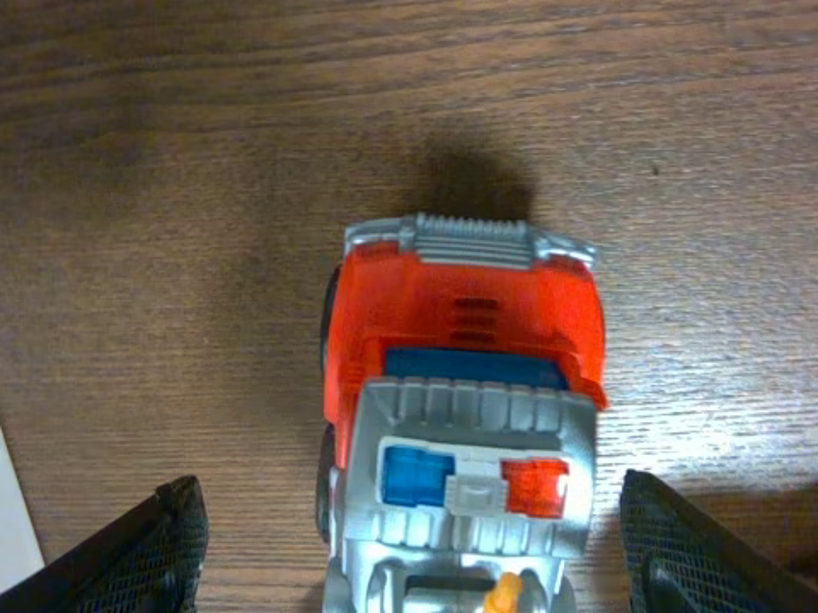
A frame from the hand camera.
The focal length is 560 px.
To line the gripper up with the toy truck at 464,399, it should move 0.011 meters right and 0.021 meters up.
